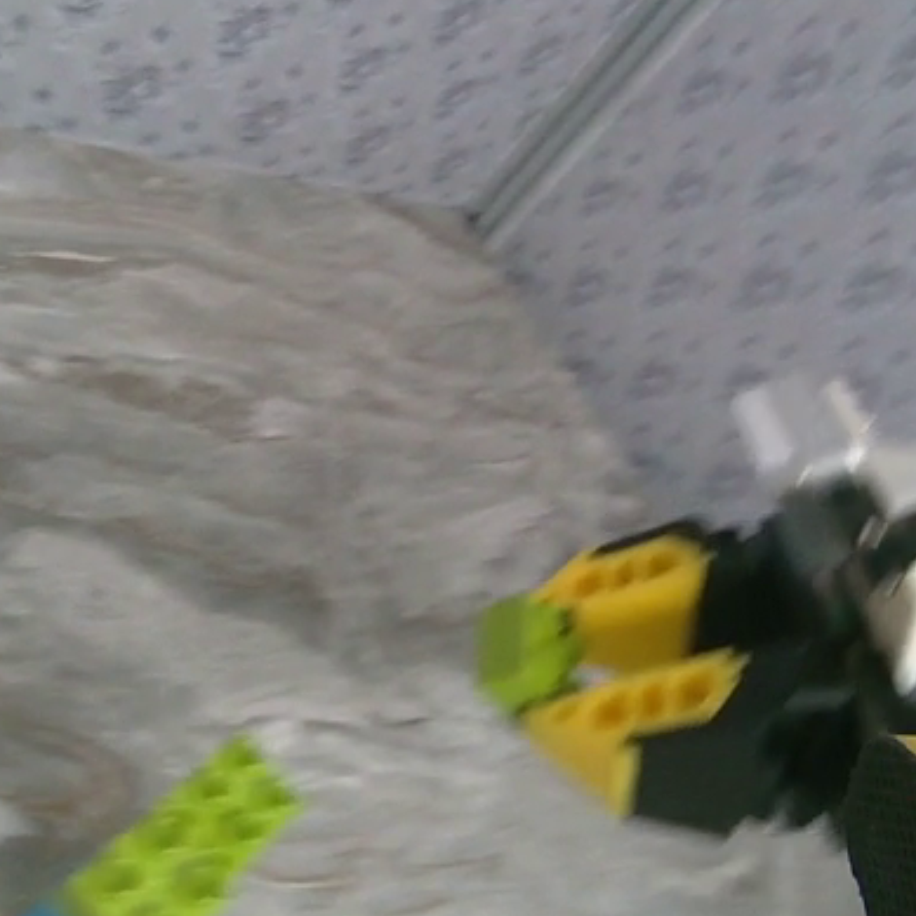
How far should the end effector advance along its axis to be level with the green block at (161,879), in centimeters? 9.6
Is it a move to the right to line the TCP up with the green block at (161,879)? No
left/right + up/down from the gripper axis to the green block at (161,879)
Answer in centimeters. left by 6.2 / down by 13.4
